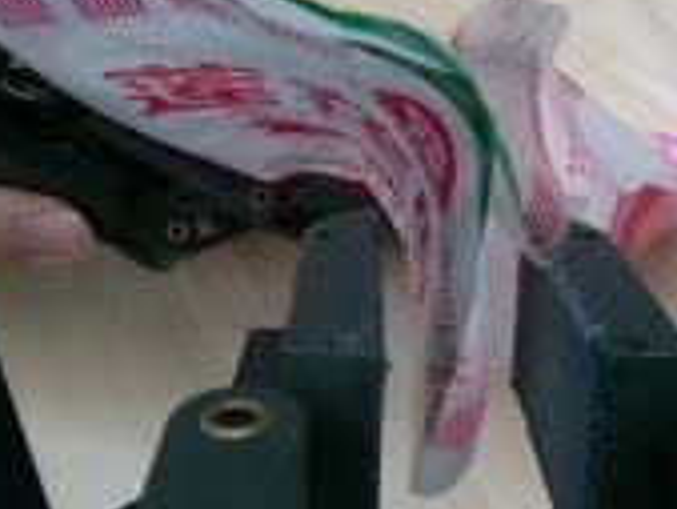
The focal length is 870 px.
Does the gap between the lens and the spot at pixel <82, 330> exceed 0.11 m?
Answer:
Yes
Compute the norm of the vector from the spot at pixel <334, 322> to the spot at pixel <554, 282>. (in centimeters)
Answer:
Around 2.3 cm
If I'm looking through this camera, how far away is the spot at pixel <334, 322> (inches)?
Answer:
Around 3.2 in
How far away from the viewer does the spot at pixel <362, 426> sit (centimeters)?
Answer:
Around 7.8 cm
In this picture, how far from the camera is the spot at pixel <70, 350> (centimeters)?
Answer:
Around 28.2 cm
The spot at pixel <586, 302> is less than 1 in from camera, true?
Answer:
No
